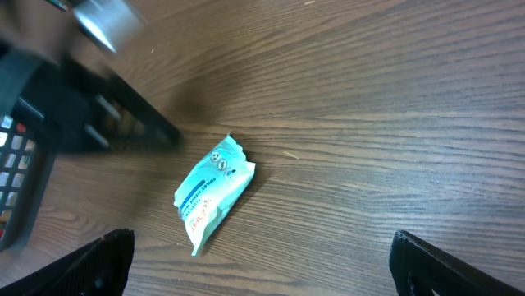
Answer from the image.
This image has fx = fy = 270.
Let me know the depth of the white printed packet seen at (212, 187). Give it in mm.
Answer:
About 290 millimeters.
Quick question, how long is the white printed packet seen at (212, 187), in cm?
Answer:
Best guess, 10.6 centimeters.
